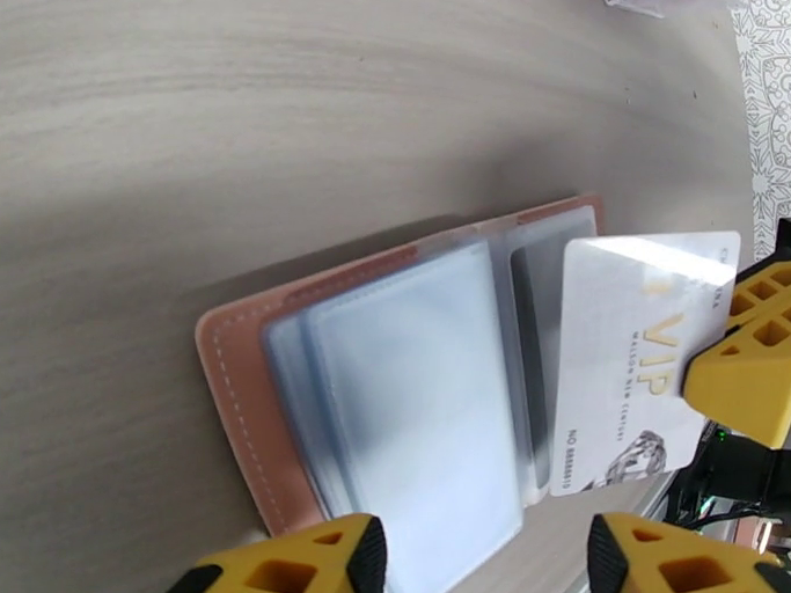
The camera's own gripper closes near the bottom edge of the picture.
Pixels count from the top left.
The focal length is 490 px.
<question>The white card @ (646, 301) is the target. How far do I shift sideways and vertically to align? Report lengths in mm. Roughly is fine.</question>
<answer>Right 44mm, up 31mm.</answer>
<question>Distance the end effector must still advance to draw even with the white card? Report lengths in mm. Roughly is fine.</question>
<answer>49mm.</answer>
